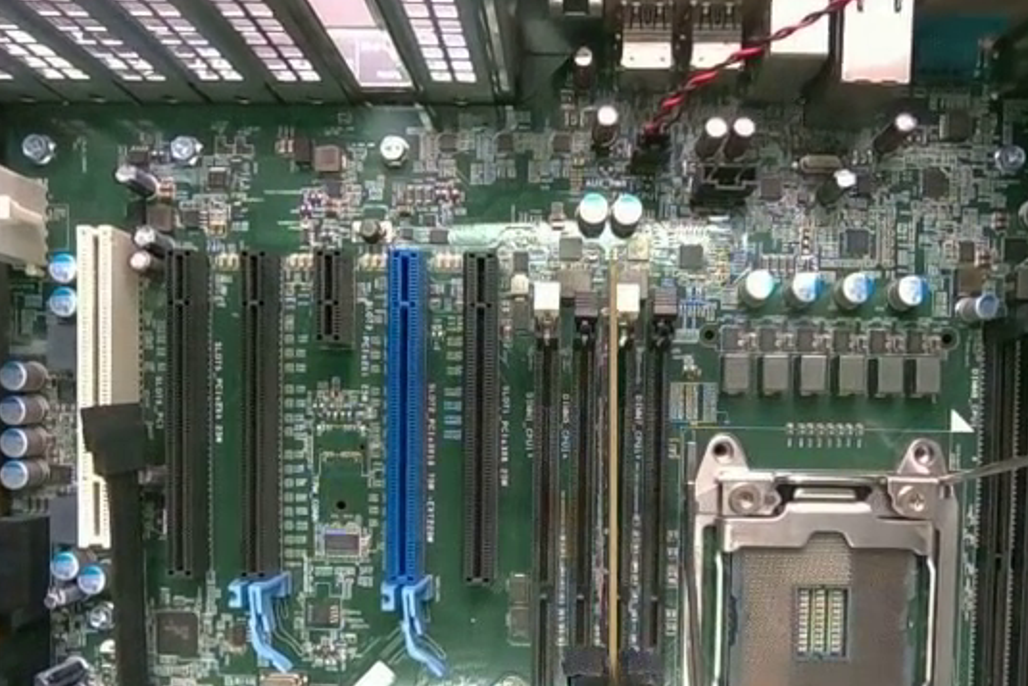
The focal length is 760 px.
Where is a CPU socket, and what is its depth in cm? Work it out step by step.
Position in the image: (823, 575)
Edges: (690, 596), (955, 604)
Size in pixels = √((955 − 690)² + (604 − 596)²) = 265 px
True size ≈ 7.5 cm
Distance from the camera = focal length × true size ÷ size in pixels = 760 × 7.5 ÷ 265 = 21.5 cm
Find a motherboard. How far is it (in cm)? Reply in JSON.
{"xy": [504, 394], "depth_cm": 21.3}
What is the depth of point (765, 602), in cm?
21.1
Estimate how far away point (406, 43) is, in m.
0.178
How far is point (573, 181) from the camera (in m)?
0.211
